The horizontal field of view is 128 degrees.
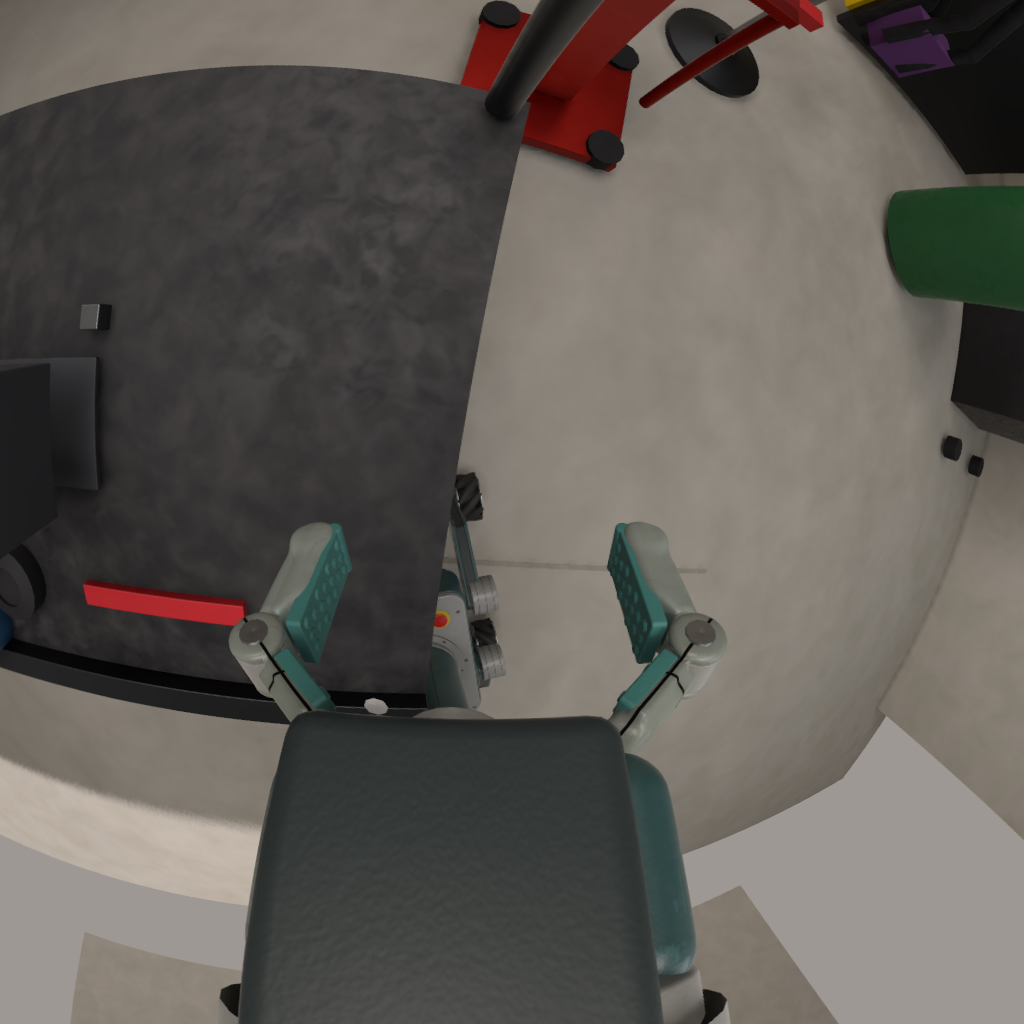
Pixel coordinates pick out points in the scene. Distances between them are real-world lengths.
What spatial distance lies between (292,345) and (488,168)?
0.842 feet

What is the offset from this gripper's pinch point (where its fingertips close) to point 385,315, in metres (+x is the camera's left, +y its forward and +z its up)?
(0.109, 0.272, 0.192)

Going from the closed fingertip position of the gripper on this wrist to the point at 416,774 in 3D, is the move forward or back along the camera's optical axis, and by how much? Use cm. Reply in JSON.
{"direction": "back", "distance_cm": 8.7}

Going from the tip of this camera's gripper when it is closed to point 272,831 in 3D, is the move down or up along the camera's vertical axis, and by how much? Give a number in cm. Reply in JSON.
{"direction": "down", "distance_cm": 1.8}

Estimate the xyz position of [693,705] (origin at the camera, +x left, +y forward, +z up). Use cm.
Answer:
(-93.7, 210.3, -99.9)

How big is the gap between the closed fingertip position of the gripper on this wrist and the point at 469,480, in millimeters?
1165

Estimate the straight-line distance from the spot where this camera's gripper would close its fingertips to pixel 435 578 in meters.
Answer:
0.393

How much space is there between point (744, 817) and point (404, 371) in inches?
176.95

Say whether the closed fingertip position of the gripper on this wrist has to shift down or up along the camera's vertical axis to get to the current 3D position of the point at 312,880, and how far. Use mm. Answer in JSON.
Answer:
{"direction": "down", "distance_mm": 20}

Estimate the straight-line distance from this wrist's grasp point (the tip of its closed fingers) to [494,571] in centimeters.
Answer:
139.3

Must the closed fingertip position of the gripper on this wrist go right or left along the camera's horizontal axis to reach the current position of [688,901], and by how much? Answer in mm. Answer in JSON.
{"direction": "right", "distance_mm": 31}

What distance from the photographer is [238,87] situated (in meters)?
0.256

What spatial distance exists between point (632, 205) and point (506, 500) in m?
1.035

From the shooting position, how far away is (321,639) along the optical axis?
9.8 centimetres

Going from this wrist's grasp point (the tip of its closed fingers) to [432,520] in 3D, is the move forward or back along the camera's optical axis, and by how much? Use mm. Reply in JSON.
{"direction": "forward", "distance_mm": 356}

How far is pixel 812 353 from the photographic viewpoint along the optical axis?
156.5 cm

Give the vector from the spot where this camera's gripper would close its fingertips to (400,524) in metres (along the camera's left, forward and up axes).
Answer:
(0.107, 0.348, -0.005)

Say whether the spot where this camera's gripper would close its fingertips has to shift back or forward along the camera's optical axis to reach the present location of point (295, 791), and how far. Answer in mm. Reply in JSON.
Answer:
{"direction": "back", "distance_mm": 89}

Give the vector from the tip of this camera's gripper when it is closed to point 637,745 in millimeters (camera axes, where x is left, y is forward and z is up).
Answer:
(-31, -48, -33)

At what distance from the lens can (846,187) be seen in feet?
4.371
